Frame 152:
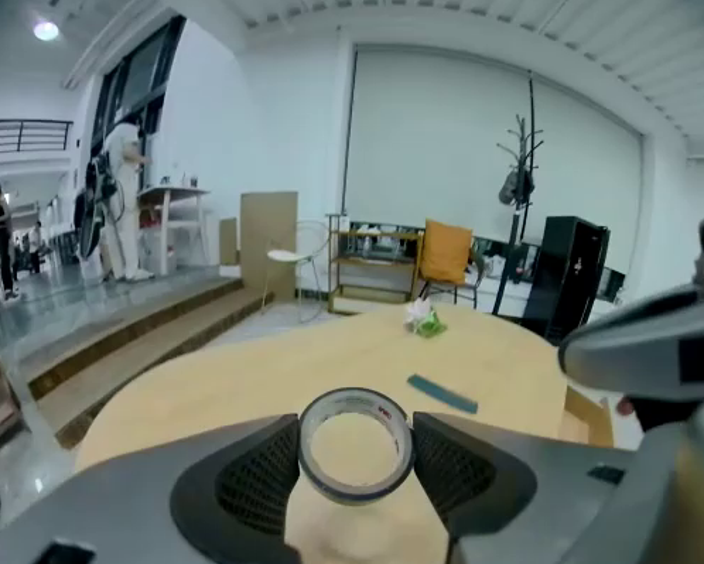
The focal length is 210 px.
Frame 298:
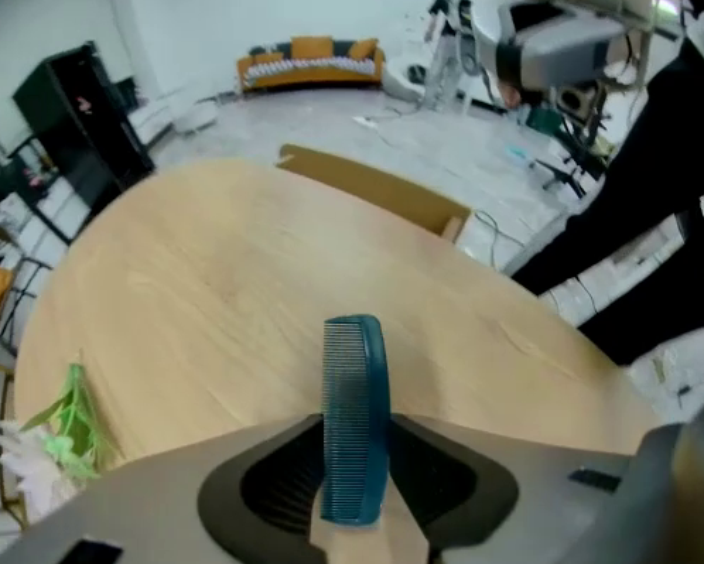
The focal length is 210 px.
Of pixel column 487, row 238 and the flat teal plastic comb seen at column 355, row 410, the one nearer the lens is the flat teal plastic comb seen at column 355, row 410.
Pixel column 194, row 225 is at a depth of 0.21 meters.
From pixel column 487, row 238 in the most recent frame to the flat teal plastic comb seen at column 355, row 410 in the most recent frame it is 1.10 meters.
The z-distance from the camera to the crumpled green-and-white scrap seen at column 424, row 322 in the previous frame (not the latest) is 0.50 meters.
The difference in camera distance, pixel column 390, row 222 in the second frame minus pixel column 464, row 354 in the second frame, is 0.07 meters.
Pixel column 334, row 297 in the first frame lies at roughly 1.74 meters from the camera.
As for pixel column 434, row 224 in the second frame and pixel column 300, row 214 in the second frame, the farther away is pixel column 434, row 224 in the second frame.
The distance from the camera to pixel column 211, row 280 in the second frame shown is 0.17 meters.
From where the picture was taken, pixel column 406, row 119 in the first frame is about 1.76 meters away.
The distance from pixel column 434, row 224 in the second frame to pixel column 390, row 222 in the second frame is 0.16 meters.
